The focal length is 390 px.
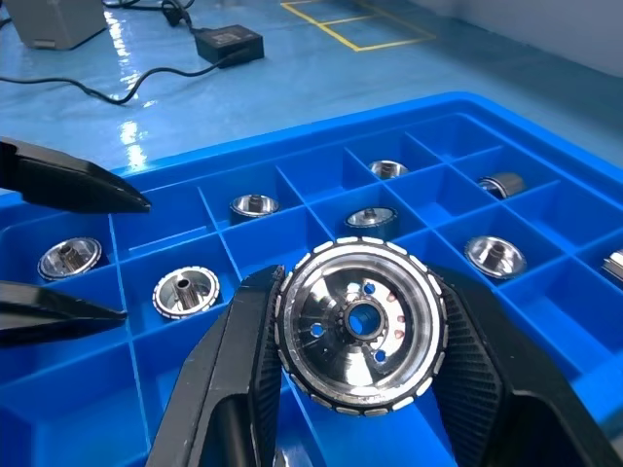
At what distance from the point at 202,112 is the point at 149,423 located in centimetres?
35.4

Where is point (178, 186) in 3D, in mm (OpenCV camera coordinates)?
(-80, -29, 243)

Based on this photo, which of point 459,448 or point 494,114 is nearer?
point 459,448

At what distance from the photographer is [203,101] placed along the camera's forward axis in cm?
45.2

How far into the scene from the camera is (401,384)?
0.075 m

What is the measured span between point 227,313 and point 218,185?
191 mm

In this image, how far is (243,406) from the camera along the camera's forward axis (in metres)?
0.061

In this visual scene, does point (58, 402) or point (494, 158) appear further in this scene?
point (494, 158)

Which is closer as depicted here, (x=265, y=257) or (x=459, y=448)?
(x=459, y=448)

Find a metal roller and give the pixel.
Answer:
[362, 327]

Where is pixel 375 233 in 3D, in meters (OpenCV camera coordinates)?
(0.042, 0.001, 0.231)

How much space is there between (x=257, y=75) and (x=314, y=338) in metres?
0.498

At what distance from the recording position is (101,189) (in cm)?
16.1

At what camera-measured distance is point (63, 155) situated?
6.14 inches

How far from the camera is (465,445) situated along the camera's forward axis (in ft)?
0.230

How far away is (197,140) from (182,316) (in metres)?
0.243

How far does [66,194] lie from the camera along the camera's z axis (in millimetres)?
158

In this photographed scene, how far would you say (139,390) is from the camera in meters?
0.159
